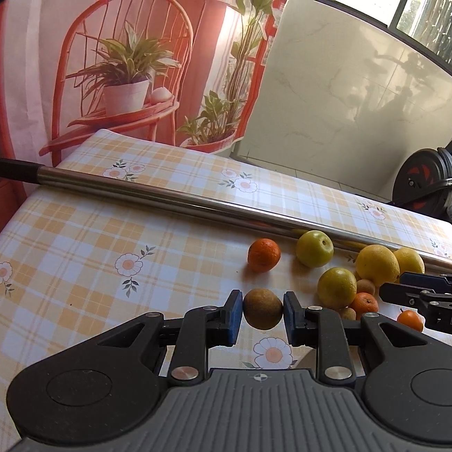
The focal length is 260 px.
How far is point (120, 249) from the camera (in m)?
0.27
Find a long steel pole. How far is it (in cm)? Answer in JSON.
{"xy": [196, 205], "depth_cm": 32.3}
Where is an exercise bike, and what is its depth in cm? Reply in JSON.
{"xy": [429, 184], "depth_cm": 111.8}
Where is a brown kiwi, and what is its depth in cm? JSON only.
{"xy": [262, 309], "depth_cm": 13.0}
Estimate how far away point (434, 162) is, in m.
1.09
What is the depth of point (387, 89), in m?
1.17
